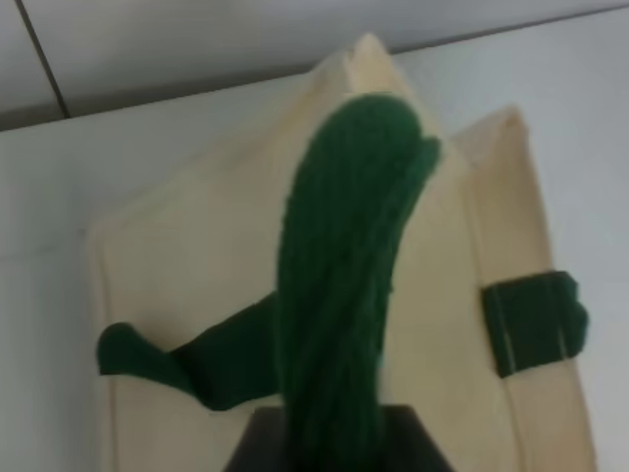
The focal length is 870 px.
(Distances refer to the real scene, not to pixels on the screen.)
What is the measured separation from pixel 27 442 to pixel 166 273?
4.73 inches

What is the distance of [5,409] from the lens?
1.596 ft

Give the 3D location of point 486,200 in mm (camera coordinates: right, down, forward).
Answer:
(104, -21, 528)

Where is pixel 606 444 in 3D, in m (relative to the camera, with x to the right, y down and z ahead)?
(0.165, 0.117, 0.496)

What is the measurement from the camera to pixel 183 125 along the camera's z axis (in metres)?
0.545

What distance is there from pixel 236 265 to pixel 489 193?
6.46 inches

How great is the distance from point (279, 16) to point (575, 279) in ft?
0.778

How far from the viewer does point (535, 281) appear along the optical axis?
20.11 inches

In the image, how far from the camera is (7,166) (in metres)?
0.530

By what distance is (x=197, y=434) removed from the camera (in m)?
0.462

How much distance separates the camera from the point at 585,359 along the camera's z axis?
51.1 cm

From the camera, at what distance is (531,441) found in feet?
1.591

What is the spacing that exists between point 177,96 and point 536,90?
236 millimetres

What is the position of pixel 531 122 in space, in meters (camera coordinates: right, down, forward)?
(0.137, -0.072, 0.558)

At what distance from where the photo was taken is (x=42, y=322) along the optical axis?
503 millimetres

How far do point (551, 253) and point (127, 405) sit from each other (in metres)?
0.265

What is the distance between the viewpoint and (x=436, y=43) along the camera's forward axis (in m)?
0.589

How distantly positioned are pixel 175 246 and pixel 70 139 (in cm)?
10.5
